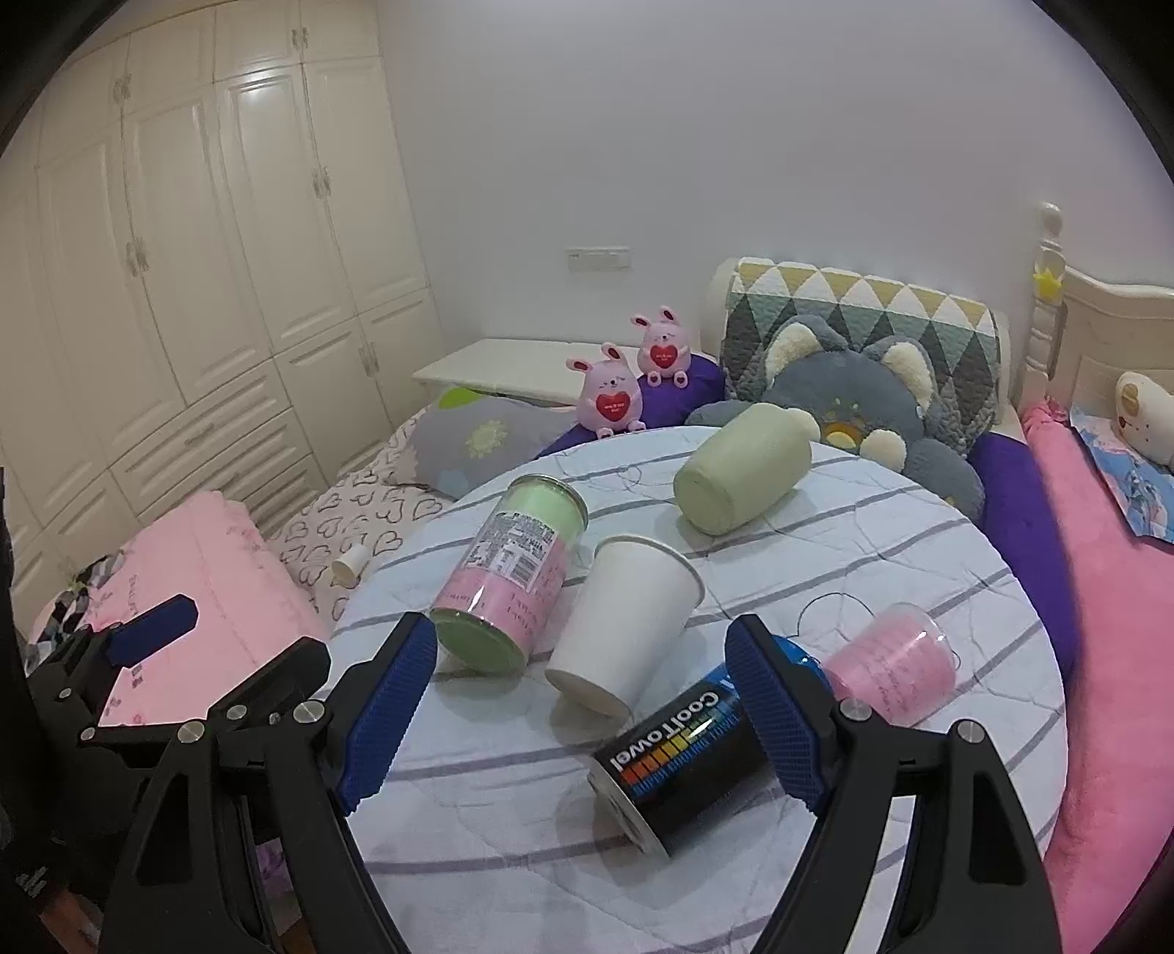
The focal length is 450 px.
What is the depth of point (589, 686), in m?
0.217
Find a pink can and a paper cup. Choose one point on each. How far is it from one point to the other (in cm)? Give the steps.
Pink can: at (491, 610), depth ≈ 24.1 cm
Paper cup: at (642, 591), depth ≈ 23.9 cm
Offset across the image ≈ 8.3 cm
Depth offset = 24.1 − 23.9 = 0.2 cm
Distance = √(offset across the image² + depth offset²) = √(8.3² + 0.2²) = 8.3 cm
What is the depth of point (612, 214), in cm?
115.9
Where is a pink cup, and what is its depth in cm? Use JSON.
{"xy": [899, 664], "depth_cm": 17.0}
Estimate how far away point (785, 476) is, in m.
0.332
